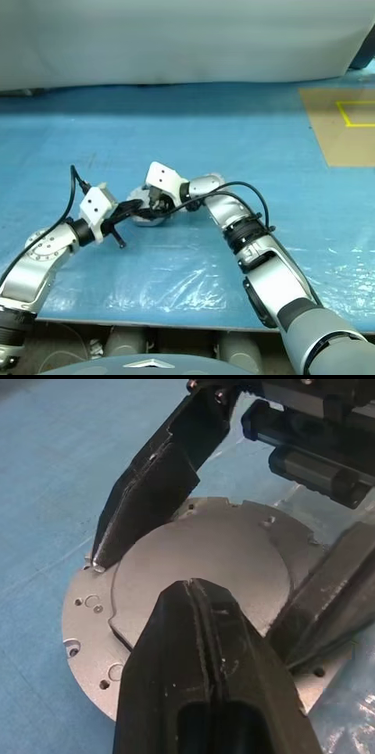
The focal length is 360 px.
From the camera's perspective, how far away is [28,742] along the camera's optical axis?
0.413 feet

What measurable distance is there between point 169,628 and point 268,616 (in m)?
0.042

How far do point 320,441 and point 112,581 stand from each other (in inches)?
3.14

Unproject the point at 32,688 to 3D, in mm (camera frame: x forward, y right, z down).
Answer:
(139, -62, 50)

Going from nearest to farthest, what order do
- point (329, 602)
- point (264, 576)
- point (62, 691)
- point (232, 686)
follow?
1. point (232, 686)
2. point (329, 602)
3. point (264, 576)
4. point (62, 691)

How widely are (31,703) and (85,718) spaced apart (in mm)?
24

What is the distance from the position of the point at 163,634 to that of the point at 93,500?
16.4 centimetres

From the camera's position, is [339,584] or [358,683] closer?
[339,584]

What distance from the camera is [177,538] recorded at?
0.410 feet

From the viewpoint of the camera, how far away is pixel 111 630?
4.35 inches

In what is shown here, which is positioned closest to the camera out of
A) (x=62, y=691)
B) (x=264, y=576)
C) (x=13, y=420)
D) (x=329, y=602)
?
(x=329, y=602)

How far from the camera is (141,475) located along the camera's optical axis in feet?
0.385

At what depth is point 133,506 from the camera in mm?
119

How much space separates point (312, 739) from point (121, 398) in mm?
310

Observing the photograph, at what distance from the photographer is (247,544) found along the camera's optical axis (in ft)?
0.392

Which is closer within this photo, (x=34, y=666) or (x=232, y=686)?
(x=232, y=686)

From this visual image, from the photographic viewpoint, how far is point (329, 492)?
0.117 metres

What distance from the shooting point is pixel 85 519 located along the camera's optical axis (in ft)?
0.667

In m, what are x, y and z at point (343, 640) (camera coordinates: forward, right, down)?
(0.085, 0.035, 0.017)

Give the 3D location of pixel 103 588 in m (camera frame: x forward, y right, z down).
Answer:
(0.120, -0.029, 0.008)

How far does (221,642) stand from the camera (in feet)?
0.220

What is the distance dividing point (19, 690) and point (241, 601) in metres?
0.098

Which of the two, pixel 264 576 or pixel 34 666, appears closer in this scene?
pixel 264 576
